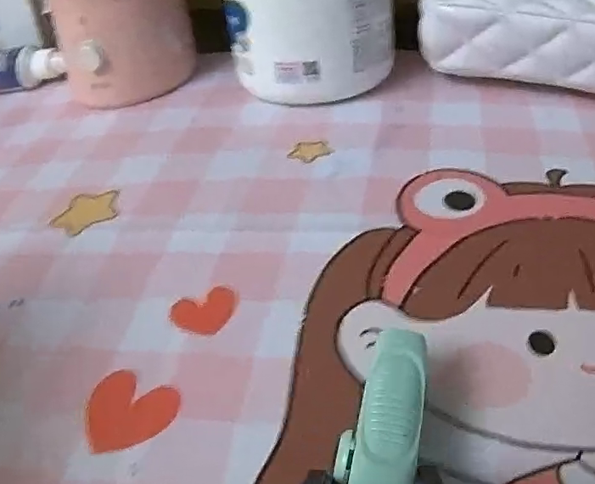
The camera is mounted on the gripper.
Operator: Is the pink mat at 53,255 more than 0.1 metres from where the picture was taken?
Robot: yes
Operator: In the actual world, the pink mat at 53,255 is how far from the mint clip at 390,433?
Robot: roughly 0.191 metres
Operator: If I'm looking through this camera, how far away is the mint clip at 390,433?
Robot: roughly 0.143 metres
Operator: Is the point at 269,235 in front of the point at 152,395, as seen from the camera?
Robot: no
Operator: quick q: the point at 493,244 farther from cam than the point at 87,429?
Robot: yes
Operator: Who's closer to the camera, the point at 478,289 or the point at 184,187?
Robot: the point at 478,289
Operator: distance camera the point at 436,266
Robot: roughly 0.235 metres
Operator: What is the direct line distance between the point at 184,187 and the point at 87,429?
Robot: roughly 0.137 metres
